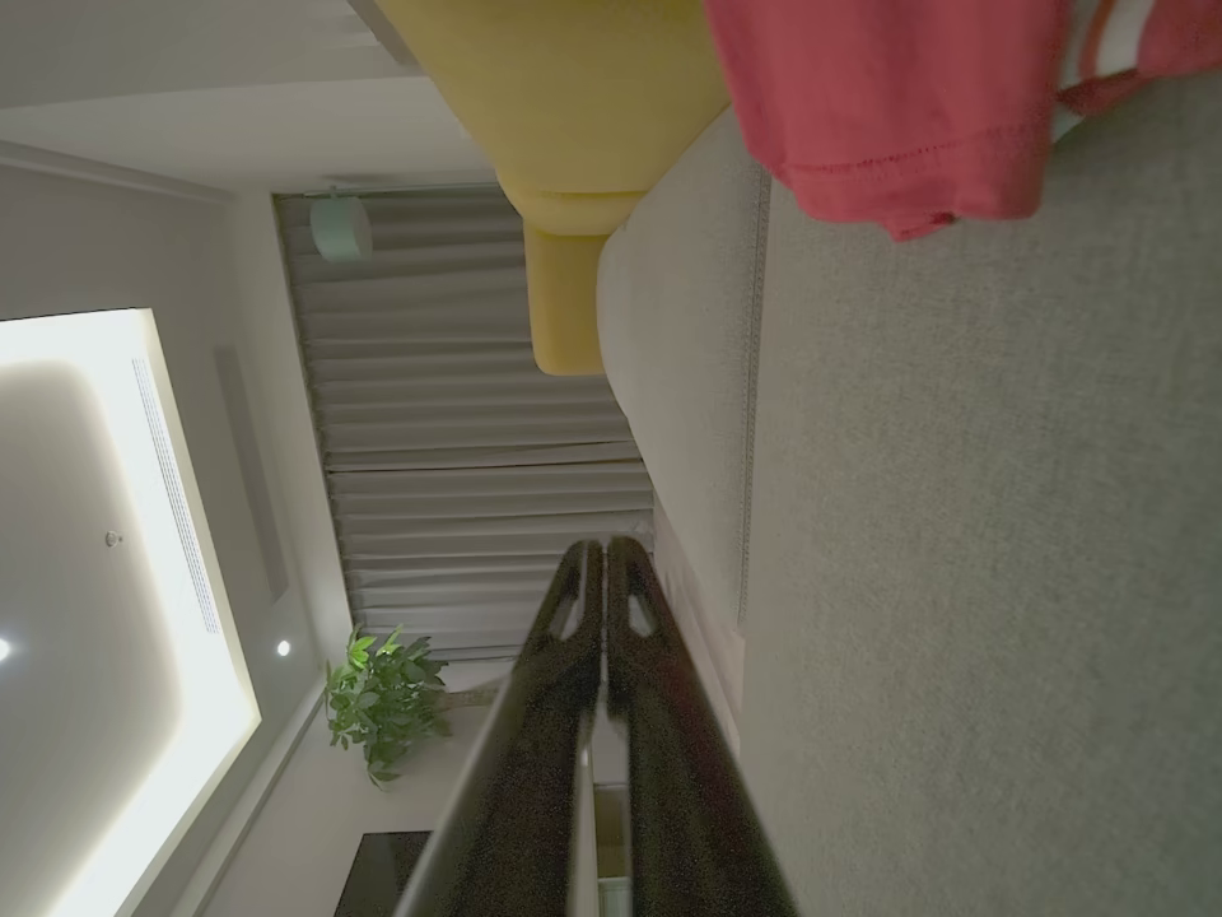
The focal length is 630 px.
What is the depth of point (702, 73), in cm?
58.6
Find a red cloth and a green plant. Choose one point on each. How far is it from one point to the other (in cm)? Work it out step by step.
Red cloth: at (899, 93), depth: about 16.0 cm
Green plant: at (385, 689), depth: about 333.9 cm
Gap in the image plane: about 162.1 cm
Depth gap = 333.9 - 16.0 = 317.9 cm
Distance = sqrt(gap in the image plane^2 + depth gap^2) = sqrt(162.1^2 + 317.9^2) = 356.8 cm
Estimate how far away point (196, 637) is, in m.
2.819
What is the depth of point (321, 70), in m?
1.515
